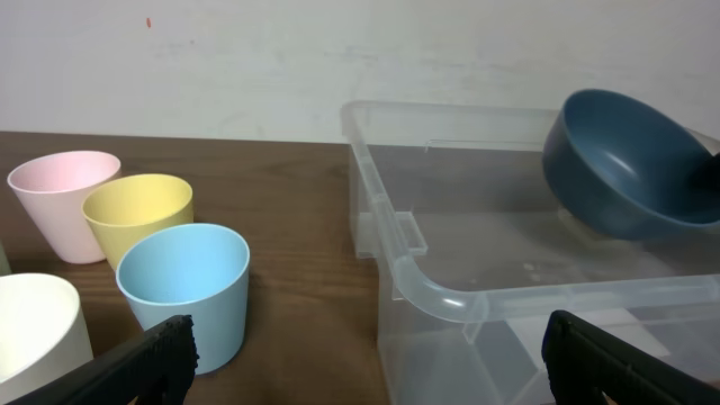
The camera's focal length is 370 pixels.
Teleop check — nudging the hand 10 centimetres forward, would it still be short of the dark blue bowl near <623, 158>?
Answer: Yep
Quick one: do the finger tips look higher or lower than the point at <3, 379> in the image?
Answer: In the image, the finger tips appear higher than the point at <3, 379>.
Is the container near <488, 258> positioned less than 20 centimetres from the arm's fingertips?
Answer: Nope
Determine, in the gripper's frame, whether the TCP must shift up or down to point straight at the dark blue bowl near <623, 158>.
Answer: For pointing at the dark blue bowl near <623, 158>, the required vertical shift in the gripper frame is down.
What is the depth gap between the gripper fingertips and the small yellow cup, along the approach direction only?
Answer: In the pointing direction, the distance still to close between the jaws and the small yellow cup is 21.0 centimetres.
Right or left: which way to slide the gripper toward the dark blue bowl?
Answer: To grasp the dark blue bowl, the jaws have to slide right.
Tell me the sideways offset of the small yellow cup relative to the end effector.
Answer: The left/right gap between the gripper fingers and the small yellow cup measures 19.3 centimetres to the left.
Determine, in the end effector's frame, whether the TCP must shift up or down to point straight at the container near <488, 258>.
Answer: To aim directly at the container near <488, 258>, the end effector must shift, in its own frame, down.
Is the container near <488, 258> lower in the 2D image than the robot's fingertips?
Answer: Nope.
